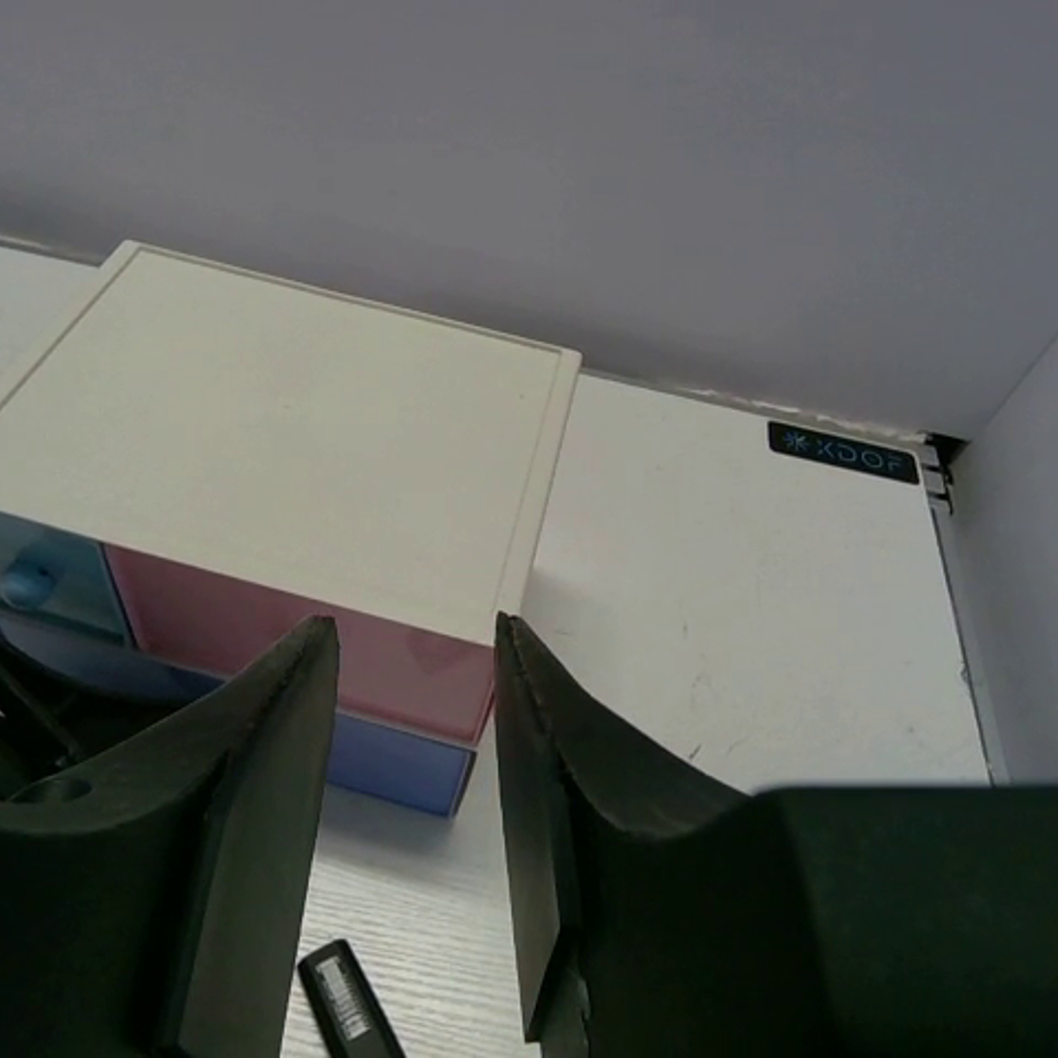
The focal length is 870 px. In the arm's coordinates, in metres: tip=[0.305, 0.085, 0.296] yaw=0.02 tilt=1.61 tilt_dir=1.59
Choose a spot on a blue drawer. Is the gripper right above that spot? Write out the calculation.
Blue drawer: at (25, 567)
Where the gripper would land: (369, 1012)
Error right in the picture ≈ -0.146 m
Error up in the picture ≈ 0.126 m
Picture right, in the arm's axes = (cos(yaw), sin(yaw)) = (cos(0.02), sin(0.02)) = (1.000, 0.020)
Picture up, in the arm's axes = (-sin(yaw), cos(yaw)) = (-0.020, 1.000)
Move = error right * picture right + error up * picture up = -0.146 * (1.000, 0.020) + 0.126 * (-0.020, 1.000) = (-0.149, 0.123) m
New position = tip + move = (0.305, 0.085) + (-0.149, 0.123) = (0.156, 0.208) m
Distance to move = sqrt((-0.149)^2 + 0.123^2) = 0.193 m
Lined up (within 0.02 m)? 0.193 >= 0.02, so no
